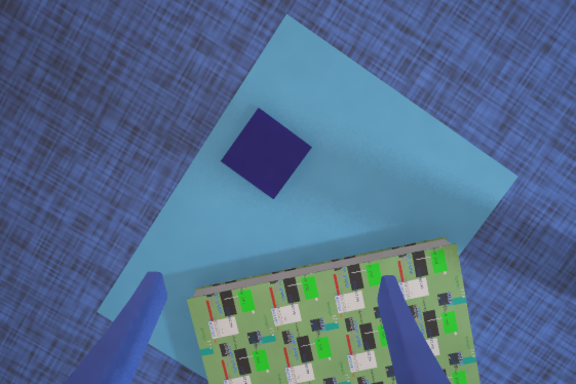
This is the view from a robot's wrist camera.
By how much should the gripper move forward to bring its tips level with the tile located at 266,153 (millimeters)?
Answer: about 156mm
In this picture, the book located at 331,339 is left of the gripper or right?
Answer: right
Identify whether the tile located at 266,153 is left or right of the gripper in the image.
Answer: left
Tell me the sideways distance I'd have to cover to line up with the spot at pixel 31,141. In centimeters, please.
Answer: 21.7cm left
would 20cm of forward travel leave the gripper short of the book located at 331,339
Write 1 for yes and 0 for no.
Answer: 0
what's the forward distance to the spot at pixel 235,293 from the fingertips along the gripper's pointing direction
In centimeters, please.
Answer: about 9.5cm
